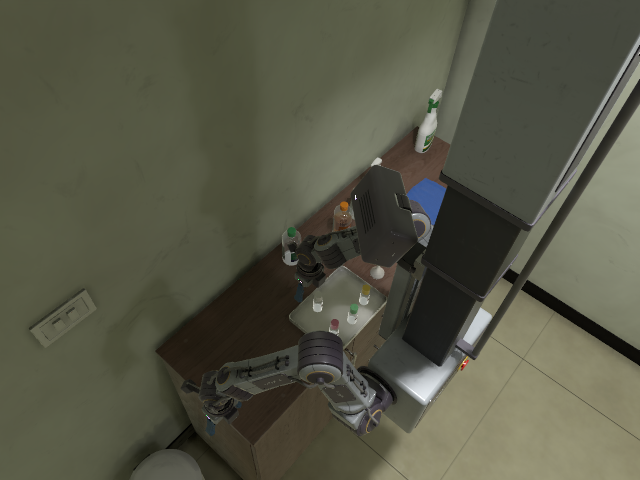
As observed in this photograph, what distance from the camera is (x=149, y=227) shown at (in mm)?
1288

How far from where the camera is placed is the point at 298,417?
1.75 m

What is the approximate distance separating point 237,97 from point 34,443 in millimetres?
1051

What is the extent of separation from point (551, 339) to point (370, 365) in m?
1.72

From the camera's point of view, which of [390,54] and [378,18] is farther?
[390,54]

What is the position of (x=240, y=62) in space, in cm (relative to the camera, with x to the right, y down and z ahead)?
(-18.1, -40.3, 121.4)

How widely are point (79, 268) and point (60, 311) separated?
0.362ft

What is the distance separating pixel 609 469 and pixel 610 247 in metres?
0.93

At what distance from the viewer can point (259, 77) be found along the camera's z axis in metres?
1.30

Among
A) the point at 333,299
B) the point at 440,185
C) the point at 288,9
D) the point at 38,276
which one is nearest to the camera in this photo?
the point at 38,276

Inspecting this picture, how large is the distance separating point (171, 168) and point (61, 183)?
0.27 metres

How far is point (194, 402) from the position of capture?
1.77 meters

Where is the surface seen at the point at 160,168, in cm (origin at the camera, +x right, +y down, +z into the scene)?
(-35.9, -16.1, 120.3)

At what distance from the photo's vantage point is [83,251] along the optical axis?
1.16 m

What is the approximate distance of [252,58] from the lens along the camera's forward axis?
123.8 centimetres

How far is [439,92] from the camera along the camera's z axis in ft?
6.54

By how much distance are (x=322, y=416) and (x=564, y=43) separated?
175.3 cm

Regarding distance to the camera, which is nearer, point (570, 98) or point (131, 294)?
point (570, 98)

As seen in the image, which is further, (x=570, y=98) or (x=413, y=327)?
(x=413, y=327)

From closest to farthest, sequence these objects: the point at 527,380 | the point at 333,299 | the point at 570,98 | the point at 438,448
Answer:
1. the point at 570,98
2. the point at 333,299
3. the point at 438,448
4. the point at 527,380

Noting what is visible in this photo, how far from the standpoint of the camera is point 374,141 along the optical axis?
204.8cm

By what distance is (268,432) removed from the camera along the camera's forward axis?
1.55 m

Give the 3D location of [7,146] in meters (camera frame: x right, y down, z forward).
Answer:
(-0.519, -0.155, 0.886)
